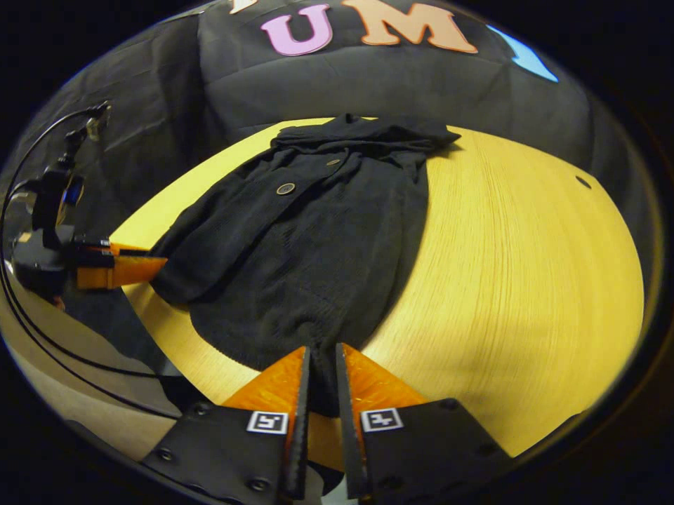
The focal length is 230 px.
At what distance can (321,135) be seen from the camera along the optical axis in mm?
375

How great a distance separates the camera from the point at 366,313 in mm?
157

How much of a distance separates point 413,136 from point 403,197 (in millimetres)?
178

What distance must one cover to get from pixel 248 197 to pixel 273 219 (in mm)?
68

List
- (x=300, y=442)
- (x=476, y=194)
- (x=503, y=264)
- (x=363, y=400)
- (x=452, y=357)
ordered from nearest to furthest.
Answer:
(x=300, y=442), (x=363, y=400), (x=452, y=357), (x=503, y=264), (x=476, y=194)

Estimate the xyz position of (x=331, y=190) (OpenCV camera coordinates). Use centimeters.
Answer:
(-0.6, -8.6, 27.3)

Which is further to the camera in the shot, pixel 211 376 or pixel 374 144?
pixel 374 144

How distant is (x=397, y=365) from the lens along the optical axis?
13.2cm

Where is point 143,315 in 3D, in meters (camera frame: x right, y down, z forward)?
(-0.215, 0.074, 0.181)

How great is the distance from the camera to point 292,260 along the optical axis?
0.660ft

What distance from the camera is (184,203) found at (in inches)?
14.25

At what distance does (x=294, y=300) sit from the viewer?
172mm

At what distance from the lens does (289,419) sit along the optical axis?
0.199 feet

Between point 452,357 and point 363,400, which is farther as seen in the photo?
point 452,357

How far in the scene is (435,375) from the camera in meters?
0.122

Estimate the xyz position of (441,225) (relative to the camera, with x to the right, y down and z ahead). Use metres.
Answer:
(0.107, -0.033, 0.219)

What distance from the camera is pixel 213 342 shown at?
0.153 m

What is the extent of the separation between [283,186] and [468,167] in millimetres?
290

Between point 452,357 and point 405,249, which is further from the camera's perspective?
point 405,249

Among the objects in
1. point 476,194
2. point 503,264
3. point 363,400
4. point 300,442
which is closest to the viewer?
point 300,442

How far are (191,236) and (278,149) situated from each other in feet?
0.870

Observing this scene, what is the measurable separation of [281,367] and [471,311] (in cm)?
14.1

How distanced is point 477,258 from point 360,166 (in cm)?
21.2
